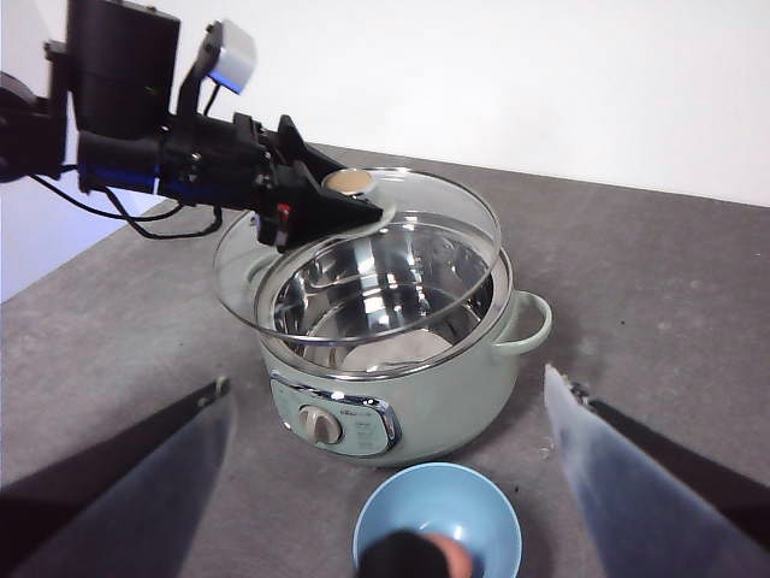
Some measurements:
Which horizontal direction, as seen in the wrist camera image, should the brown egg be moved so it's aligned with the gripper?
left

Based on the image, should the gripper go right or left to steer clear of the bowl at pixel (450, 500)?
left

